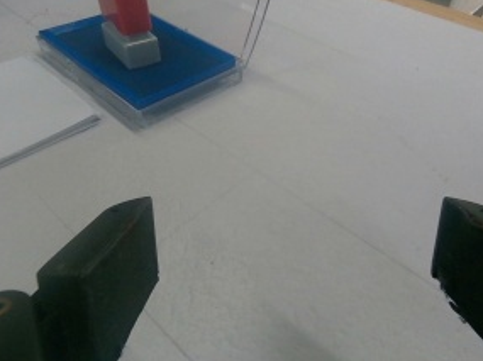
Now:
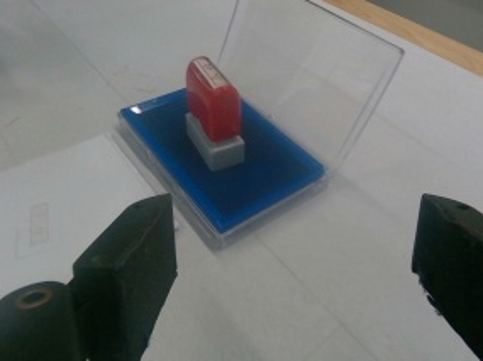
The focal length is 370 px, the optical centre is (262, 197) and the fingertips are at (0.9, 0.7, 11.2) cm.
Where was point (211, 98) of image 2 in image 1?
out of view
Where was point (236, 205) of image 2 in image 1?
[153, 89]
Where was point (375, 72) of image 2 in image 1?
out of view
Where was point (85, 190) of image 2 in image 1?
[6, 97]
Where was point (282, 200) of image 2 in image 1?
[196, 83]
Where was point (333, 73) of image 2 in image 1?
out of view
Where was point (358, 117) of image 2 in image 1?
[252, 21]
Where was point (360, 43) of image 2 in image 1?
out of view
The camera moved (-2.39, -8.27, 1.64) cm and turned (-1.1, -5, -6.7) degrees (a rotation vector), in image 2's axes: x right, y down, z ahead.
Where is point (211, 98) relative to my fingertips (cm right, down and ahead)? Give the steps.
Same point in image 1: out of view, so can't triangulate
Estimated depth ≈ 20.5 cm
Right of the camera = (x − centre x) × depth / focal length = (211 − 262) × 20.5 / 370 = -2.8 cm
Down from the camera = (y − centre y) × depth / focal length = (98 − 197) × 20.5 / 370 = -5.5 cm
Offset = (right, down, depth) − fingertips = (-2.8, -5.5, 20.5) − (0.9, 0.7, 11.2) = (-3.7, -6.2, 9.3) cm
Between the fingers? no
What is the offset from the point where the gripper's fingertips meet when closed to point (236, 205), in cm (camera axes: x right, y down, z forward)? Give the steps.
Same point in image 1: (153, 89)
Lens distortion: small
Corrected for the turn = (153, 89) rotated by (1.1, 5, 6.7) degrees = (200, 74)
Disparity in y = 74 − 205 = -131 px
Pixels from centre = 74 − 197 = -123 px
Depth = (focal length × move down − pixels from centre × move ahead) / disparity = (370 × (-8.27) − (-123) × 1.64) / (-131) = (-3059.9 − (-201.72)) / (-131) = -2858.18 / (-131) = 21.8 cm
Right of the camera = (x − centre x) × depth / focal length = (236 − 262) × 21.8 / 370 = -1.5 cm
Down from the camera = (y − centre y) × depth / focal length = (205 − 197) × 21.8 / 370 = 0.5 cm
Offset = (right, down, depth) − fingertips = (-1.5, 0.5, 21.8) − (0.9, 0.7, 11.2) = (-2.4, -0.2, 10.6) cm
Between the fingers? no
